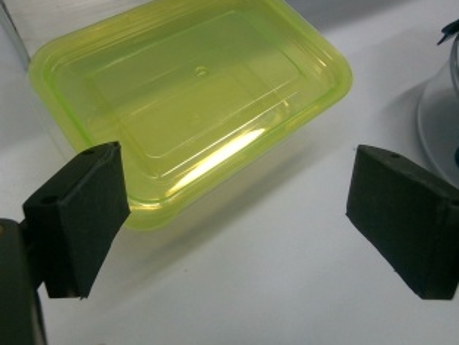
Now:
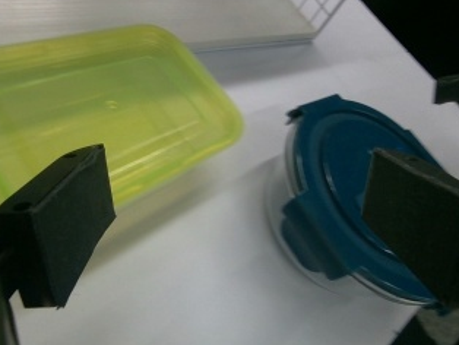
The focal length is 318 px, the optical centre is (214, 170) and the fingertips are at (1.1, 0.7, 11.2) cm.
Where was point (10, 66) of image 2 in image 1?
[99, 45]
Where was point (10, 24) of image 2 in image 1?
[93, 4]
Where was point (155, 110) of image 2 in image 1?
[246, 72]
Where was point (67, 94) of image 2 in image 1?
[155, 67]
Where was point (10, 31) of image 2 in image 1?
[94, 11]
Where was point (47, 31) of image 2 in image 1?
[126, 4]
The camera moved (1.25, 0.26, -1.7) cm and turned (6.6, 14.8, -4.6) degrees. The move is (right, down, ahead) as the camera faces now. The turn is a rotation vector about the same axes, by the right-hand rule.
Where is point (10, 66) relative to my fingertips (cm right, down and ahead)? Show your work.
Match in image 1: (99, 45)
Lens distortion: small
Without the rotation = (99, 45) rotated by (-6.6, -14.8, 4.6) degrees = (12, 59)
Parallax in y = 59 - 66 = -7 px, too small to triangulate
Estimated depth ≈ 17.1 cm
Right of the camera ≈ -11.1 cm
Down from the camera ≈ -5.7 cm
Offset = (right, down, depth) - fingertips = (-11.1, -5.7, 17.1) - (1.1, 0.7, 11.2) = (-12.2, -6.4, 5.9) cm
If I closed now, would that point be between the fingertips? no
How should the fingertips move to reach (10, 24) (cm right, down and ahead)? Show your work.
Match in image 1: (93, 4)
Lens distortion: small
Without the rotation = (93, 4) rotated by (-6.6, -14.8, 4.6) degrees = (11, 16)
Parallax in y = 16 - 24 = -8 px, too small to triangulate
Estimated depth ≈ 22.2 cm
Right of the camera ≈ -14.4 cm
Down from the camera ≈ -10.4 cm
Offset = (right, down, depth) - fingertips = (-14.4, -10.4, 22.2) - (1.1, 0.7, 11.2) = (-15.5, -11.1, 11.0) cm
If I closed now, would that point be between the fingertips? no
